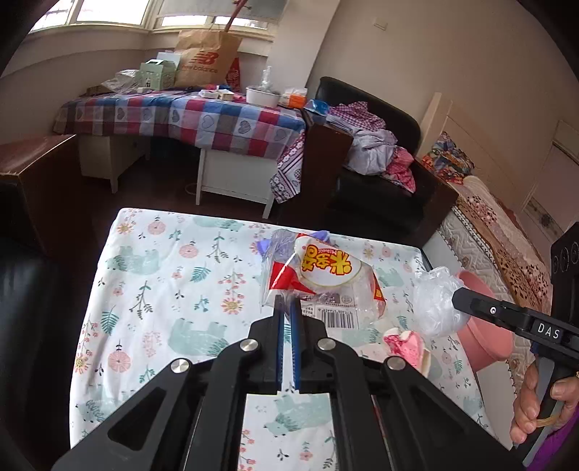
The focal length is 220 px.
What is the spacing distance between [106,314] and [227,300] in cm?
13.2

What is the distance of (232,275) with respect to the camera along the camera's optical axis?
0.810 ft

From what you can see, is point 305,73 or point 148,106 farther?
point 305,73

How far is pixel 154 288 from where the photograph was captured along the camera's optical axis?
0.659 feet

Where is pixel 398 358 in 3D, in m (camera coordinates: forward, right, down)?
(0.066, 0.040, 0.040)

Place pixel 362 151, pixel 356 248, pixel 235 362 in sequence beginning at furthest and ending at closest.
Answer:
pixel 362 151 > pixel 356 248 > pixel 235 362

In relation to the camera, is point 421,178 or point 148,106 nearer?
point 148,106

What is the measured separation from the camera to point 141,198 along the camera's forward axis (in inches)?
38.00

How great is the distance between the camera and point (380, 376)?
6.5 cm

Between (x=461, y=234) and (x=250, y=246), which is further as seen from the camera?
(x=461, y=234)

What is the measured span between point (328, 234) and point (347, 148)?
2.167 feet

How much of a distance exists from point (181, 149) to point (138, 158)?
0.323 m

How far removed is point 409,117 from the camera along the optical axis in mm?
1222

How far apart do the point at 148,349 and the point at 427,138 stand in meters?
1.839

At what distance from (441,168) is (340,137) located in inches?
40.39

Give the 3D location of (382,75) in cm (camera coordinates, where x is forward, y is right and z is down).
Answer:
(111.2, 66.6, -119.5)

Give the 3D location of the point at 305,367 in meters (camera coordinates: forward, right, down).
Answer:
(0.071, 0.006, 0.043)

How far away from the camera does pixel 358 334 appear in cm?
24.0

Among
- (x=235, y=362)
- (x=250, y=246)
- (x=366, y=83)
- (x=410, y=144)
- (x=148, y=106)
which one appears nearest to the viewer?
(x=235, y=362)

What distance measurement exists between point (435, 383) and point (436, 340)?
74 millimetres

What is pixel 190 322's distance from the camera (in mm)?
191

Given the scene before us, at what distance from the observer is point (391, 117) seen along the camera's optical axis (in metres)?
1.177

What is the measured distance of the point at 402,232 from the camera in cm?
111.3
